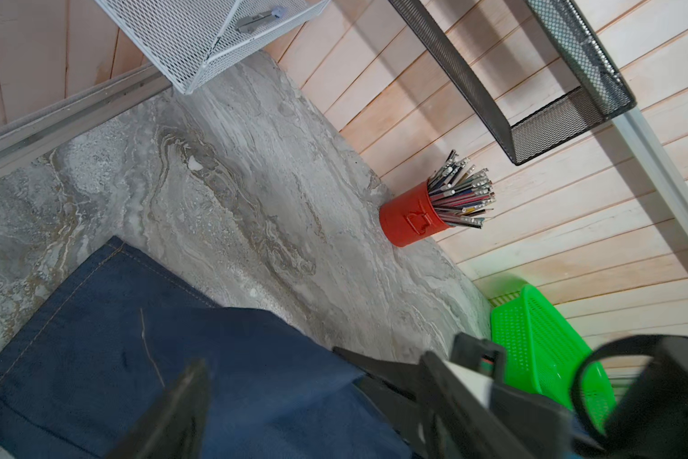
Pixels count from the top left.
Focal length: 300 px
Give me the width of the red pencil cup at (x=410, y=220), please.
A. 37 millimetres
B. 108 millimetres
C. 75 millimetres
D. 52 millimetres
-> B
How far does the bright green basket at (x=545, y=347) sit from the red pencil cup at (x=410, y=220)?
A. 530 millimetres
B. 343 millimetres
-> A
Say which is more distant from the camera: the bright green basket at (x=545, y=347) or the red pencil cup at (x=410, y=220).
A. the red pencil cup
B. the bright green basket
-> B
